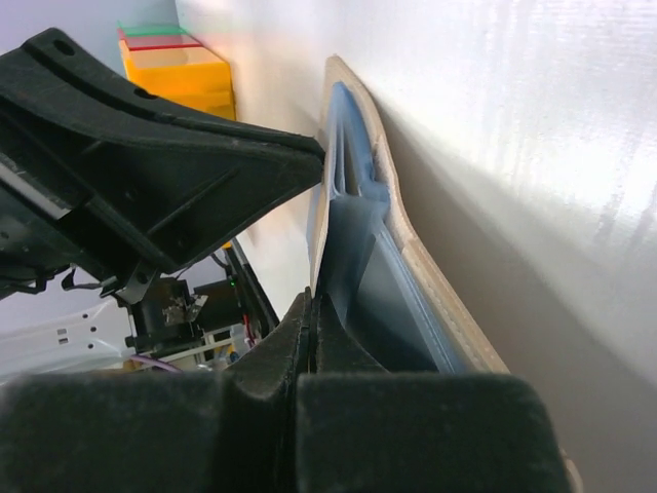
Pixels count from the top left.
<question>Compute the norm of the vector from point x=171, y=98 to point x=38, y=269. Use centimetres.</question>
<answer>18.2 centimeters</answer>
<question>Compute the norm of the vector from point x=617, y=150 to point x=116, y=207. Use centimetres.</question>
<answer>16.4 centimeters</answer>
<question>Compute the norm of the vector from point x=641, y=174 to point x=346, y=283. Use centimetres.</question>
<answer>8.7 centimeters</answer>
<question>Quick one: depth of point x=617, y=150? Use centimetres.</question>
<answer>7.1 centimeters</answer>
